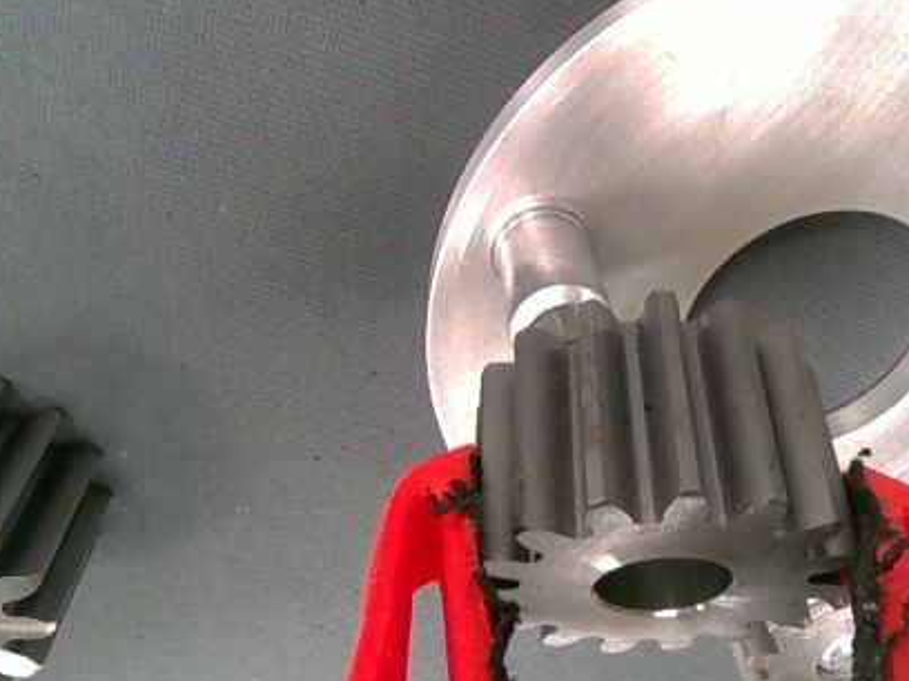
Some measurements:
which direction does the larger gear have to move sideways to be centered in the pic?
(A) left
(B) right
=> A
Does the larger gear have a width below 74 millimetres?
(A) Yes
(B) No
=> A
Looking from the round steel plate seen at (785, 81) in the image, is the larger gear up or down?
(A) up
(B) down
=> B
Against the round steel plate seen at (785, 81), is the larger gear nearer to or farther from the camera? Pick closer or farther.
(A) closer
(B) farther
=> A
